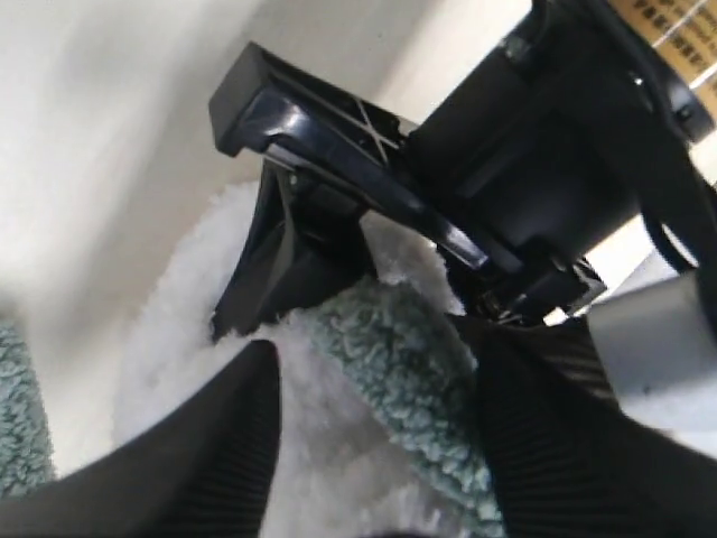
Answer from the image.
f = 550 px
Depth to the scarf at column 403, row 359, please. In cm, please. The scarf at column 403, row 359 sits about 13.2cm away.
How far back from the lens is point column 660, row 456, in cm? The camera is 6.8cm from point column 660, row 456.
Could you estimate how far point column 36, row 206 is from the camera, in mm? It's about 186mm away.
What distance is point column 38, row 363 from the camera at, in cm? The depth is 22.2cm.
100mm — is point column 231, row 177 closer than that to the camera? Nope.
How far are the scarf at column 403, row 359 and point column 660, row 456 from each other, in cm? It's about 6.9cm.
